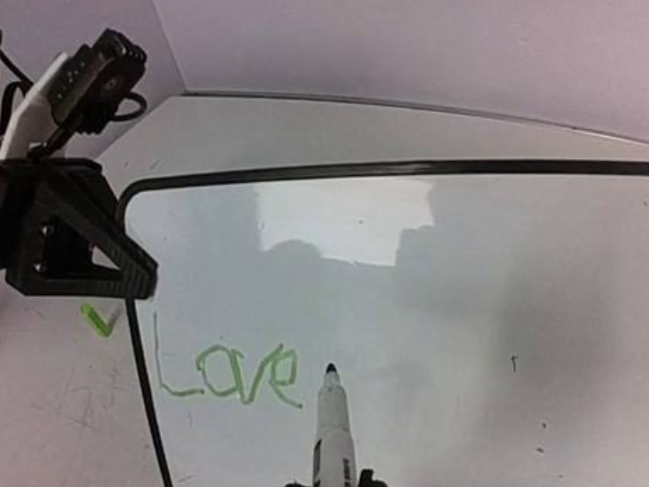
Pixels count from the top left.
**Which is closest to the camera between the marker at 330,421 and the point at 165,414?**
The marker at 330,421.

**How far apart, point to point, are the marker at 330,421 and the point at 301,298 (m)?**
0.097 m.

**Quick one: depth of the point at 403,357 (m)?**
0.200 m.

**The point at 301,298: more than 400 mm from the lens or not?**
No.

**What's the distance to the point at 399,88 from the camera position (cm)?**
65.7 cm.

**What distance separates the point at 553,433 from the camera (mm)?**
187 mm.

